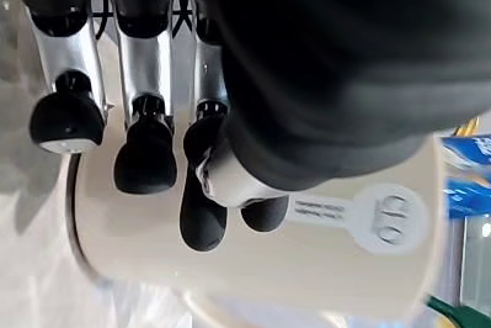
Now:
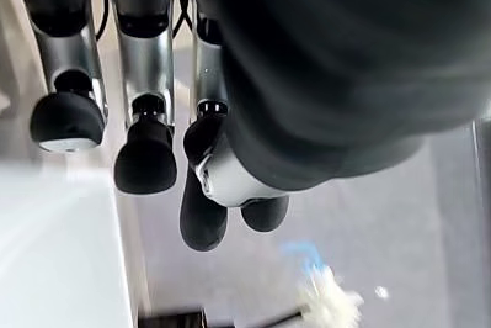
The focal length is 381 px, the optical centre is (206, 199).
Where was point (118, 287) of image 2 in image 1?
out of view
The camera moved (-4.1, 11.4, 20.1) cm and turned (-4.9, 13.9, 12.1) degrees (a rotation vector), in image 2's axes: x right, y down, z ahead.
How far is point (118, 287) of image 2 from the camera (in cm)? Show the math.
Match in image 1: out of view, so can't triangulate
Depth ≈ 21.5 cm
